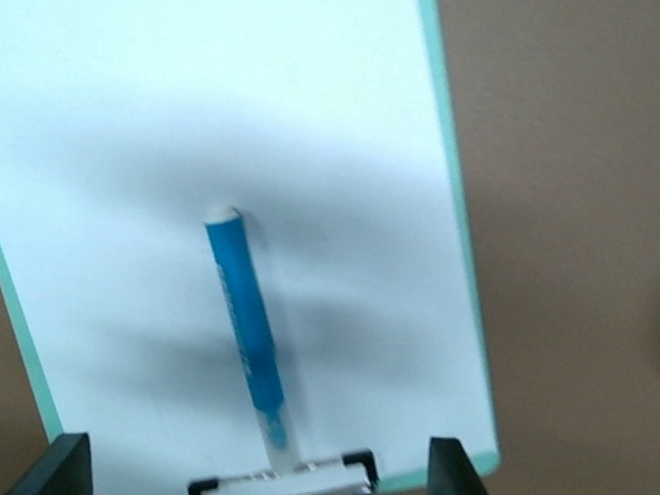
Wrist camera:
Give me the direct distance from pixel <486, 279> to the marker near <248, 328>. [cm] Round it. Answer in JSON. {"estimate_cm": 12}
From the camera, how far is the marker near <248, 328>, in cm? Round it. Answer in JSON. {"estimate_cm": 27}
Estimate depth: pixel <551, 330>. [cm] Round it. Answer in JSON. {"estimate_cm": 30}
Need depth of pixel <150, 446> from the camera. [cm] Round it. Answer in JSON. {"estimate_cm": 30}
